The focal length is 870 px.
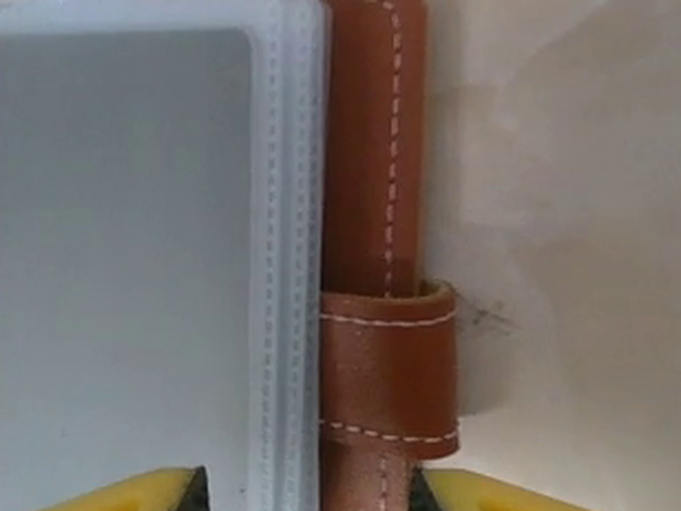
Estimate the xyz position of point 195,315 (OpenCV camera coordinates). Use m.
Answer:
(-0.020, 0.008, 0.118)

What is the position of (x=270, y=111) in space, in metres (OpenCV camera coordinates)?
(-0.009, -0.018, 0.110)

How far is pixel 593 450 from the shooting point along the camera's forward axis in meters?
0.121

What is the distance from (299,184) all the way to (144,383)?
3.7 centimetres

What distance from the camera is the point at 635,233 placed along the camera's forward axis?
0.115 meters

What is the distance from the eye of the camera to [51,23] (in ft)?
0.399

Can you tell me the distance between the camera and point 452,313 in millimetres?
116

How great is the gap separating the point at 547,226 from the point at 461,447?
3.4 centimetres

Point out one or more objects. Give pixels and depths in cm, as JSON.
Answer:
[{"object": "pale grey credit card", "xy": [118, 306], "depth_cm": 12.2}]

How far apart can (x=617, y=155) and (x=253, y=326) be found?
53 millimetres

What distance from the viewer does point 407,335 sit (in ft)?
0.373

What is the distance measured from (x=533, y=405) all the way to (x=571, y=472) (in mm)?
10

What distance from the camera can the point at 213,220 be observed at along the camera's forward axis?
0.377ft

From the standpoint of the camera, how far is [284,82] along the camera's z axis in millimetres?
109

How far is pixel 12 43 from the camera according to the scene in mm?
124
